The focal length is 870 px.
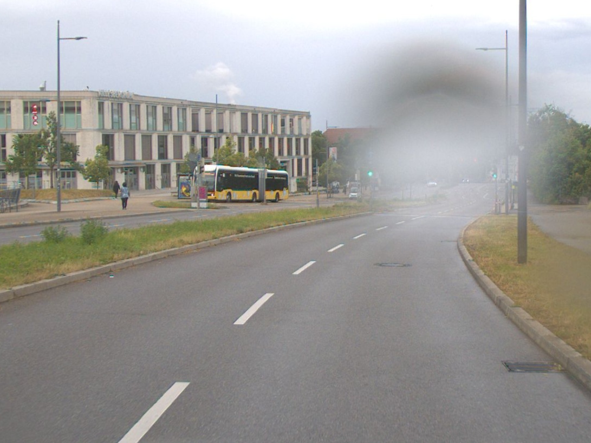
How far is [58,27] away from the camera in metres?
49.8

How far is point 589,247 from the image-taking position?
2135cm

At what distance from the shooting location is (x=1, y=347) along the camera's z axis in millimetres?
8674

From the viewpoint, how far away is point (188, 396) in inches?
266

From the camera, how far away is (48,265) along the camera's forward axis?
15109 millimetres

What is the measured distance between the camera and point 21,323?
33.1ft

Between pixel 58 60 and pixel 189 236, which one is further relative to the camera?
pixel 58 60

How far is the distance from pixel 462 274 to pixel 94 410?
1121cm

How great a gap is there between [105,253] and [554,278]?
9022 millimetres

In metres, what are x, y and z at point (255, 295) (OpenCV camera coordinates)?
(-0.56, 1.02, 12.73)

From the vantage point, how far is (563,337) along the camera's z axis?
8.66 m

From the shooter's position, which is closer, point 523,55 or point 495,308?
point 495,308

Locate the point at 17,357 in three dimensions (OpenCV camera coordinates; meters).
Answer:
(-2.50, 1.17, 8.13)

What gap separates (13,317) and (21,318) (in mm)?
152

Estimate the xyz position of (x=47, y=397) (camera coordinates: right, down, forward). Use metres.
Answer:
(-1.84, 1.25, 6.68)

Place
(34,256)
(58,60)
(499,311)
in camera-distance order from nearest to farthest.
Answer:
1. (499,311)
2. (34,256)
3. (58,60)

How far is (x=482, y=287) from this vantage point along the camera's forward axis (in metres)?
14.5

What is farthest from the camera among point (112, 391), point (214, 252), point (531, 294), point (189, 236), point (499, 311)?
point (189, 236)

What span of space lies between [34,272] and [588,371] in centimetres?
957

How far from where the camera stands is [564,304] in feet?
36.3

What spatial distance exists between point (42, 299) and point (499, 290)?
654 cm

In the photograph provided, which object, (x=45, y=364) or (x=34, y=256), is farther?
(x=34, y=256)

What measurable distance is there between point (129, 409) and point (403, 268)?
12.3 metres
